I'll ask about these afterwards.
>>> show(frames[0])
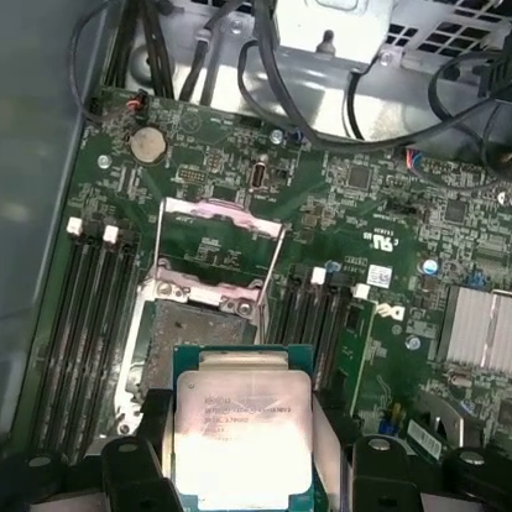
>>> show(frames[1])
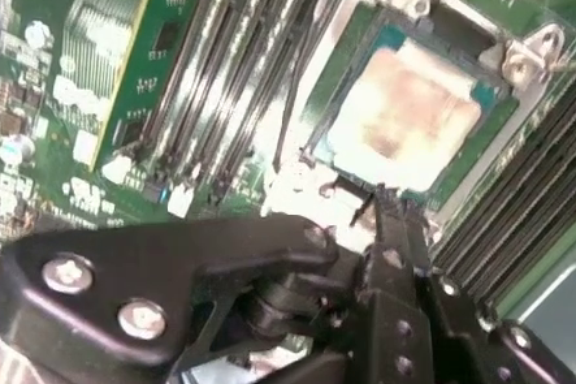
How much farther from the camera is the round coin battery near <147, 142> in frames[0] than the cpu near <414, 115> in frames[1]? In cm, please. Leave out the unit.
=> 10.4
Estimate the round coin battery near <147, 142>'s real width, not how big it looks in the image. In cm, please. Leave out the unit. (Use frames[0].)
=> 2.2
